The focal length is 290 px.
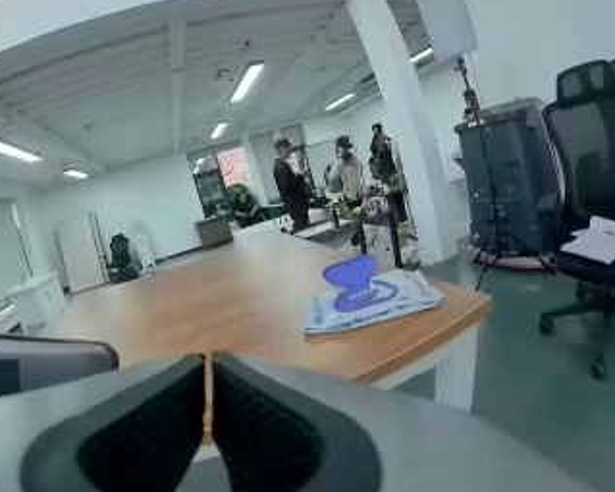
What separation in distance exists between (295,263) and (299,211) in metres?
2.951

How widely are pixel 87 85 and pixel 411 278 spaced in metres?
3.571

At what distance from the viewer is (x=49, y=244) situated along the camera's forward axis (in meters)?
4.443

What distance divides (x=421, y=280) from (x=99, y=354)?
0.530m

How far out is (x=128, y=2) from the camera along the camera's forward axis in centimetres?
126.0

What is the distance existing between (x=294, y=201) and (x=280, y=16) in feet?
7.208

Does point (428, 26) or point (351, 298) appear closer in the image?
point (351, 298)

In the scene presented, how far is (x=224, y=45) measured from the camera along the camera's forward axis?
9.128 feet

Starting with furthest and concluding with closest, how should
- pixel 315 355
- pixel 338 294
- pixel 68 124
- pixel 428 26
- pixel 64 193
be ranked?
pixel 64 193 > pixel 68 124 > pixel 428 26 > pixel 338 294 > pixel 315 355

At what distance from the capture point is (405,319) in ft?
1.621

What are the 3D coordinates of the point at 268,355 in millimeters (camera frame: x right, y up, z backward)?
(-57, -183, -477)

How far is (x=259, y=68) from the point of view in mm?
2988

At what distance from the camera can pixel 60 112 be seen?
8.303 ft

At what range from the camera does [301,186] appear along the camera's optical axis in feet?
12.441

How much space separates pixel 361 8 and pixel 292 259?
95.76 inches

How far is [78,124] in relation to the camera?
10.127 feet

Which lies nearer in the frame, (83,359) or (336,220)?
(83,359)

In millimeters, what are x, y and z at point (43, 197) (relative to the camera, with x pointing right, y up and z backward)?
(-5323, 896, -4264)

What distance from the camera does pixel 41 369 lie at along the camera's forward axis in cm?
9.6

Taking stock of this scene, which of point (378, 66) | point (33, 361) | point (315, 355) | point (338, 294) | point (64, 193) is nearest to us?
point (33, 361)

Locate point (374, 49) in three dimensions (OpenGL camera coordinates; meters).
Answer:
(0.669, 1.612, -2.245)

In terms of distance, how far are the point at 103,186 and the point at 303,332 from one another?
6.026 meters
